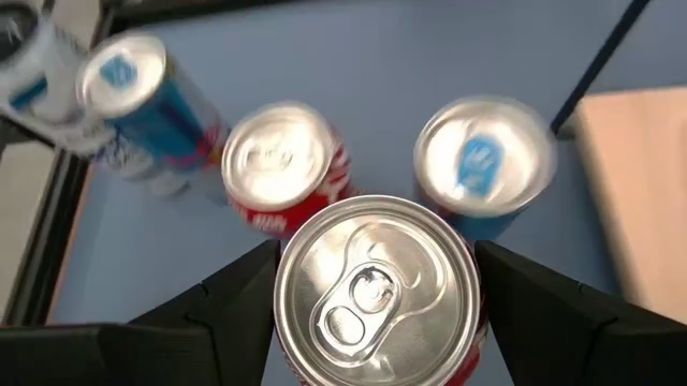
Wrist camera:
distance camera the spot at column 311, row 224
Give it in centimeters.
approx. 9.6 cm

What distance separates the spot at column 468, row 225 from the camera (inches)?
approx. 5.8 in

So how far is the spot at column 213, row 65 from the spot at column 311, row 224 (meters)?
approx. 0.330 m

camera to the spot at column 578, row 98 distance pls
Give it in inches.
approx. 9.9 in

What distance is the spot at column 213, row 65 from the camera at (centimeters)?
approx. 36.3 cm

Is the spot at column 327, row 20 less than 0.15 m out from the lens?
no

